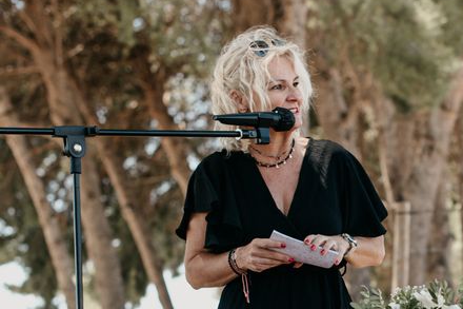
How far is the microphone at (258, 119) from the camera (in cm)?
553.7
